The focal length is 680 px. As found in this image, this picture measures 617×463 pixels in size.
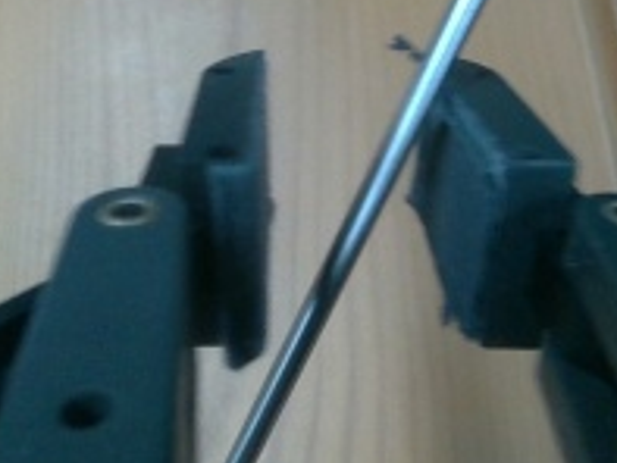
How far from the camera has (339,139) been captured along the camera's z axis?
0.22 m

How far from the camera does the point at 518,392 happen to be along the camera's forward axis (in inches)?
7.63

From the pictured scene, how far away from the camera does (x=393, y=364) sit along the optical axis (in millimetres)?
199

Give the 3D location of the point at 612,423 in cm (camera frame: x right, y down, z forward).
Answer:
(3.3, 2.1, 7.5)

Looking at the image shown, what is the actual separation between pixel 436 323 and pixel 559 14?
11.0 cm

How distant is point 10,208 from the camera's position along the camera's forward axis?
8.77 inches

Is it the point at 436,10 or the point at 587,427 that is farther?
the point at 436,10

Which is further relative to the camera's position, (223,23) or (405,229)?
(223,23)

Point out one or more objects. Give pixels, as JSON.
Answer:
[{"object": "rod", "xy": [386, 167]}]

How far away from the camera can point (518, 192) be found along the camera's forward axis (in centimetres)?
8.1

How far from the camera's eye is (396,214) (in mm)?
210

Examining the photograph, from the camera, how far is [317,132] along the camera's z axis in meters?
0.22

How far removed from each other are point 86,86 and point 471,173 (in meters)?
0.18

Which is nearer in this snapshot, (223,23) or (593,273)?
(593,273)

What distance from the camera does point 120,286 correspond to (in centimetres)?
6.6

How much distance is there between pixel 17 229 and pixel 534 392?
16.6 cm

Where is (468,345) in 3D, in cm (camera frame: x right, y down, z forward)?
(4.6, 3.2, 19.8)

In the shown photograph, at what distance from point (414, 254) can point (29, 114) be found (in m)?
0.14
